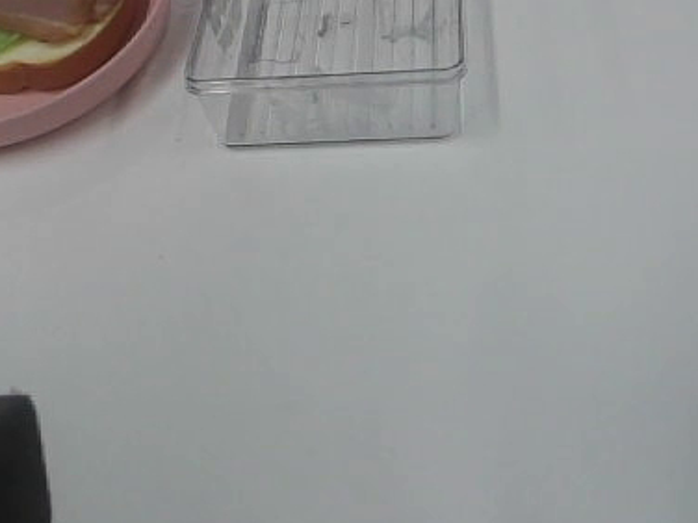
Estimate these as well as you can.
Input: If we only count the gripper's forward direction, how far is the bread slice from the fingertips? I need it in mm. No need to be exact. Spell it out.
Output: three hundred eighty-one millimetres
Input: Where does the bread slice sit, left or right, with respect to the gripper?
Output: left
